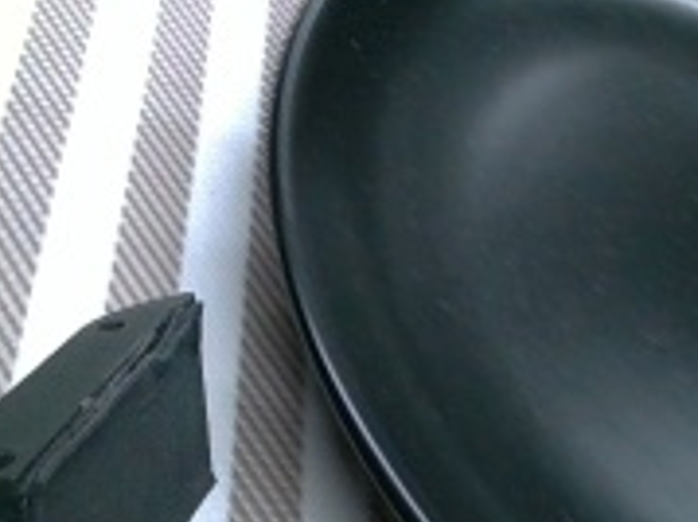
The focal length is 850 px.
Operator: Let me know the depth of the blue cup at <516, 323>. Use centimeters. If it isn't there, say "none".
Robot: none
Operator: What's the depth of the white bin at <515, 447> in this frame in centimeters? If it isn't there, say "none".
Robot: none
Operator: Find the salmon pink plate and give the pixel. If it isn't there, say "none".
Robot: none
